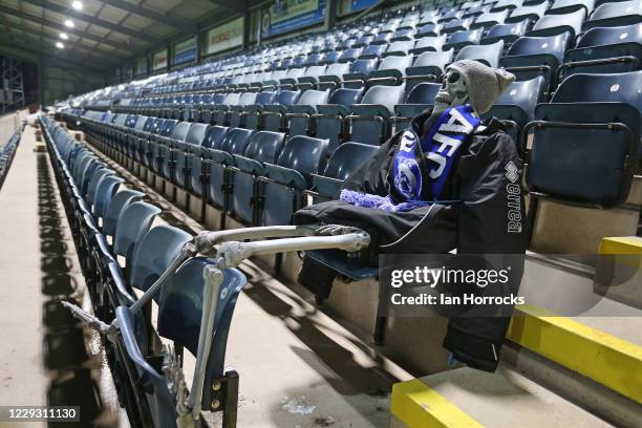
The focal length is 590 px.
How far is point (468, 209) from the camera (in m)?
2.003
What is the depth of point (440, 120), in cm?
219.3
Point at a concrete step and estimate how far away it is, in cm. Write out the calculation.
Location: (620, 270)
Edge pixels: (618, 237), (623, 302)
Size in pixels = √((623 - 618)² + (302 - 237)²) = 65 px
Actual size ≈ 24.9 cm
Distance from the camera = focal length × actual size / size in pixels = 590 × 24.9 / 65 = 226.0 cm
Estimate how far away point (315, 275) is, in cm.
240.5
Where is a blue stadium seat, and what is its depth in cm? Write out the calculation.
Location: (191, 314)
Edge pixels: (189, 261), (225, 416)
Size in pixels = √((225 - 189)² + (416 - 261)²) = 159 px
Actual size ≈ 51.7 cm
Distance from the camera = focal length × actual size / size in pixels = 590 × 51.7 / 159 = 191.8 cm
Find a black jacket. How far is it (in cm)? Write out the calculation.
Location: (446, 222)
Edge pixels: (387, 143), (507, 325)
Size in pixels = √((507 - 387)² + (325 - 143)²) = 218 px
Actual size ≈ 74.6 cm
Distance from the camera = focal length × actual size / size in pixels = 590 × 74.6 / 218 = 201.9 cm
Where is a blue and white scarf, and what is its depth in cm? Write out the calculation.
Location: (423, 163)
Edge pixels: (375, 208), (473, 112)
Size in pixels = √((473 - 375)² + (208 - 112)²) = 137 px
Actual size ≈ 50.1 cm
Distance from the camera = focal length × actual size / size in pixels = 590 × 50.1 / 137 = 215.8 cm
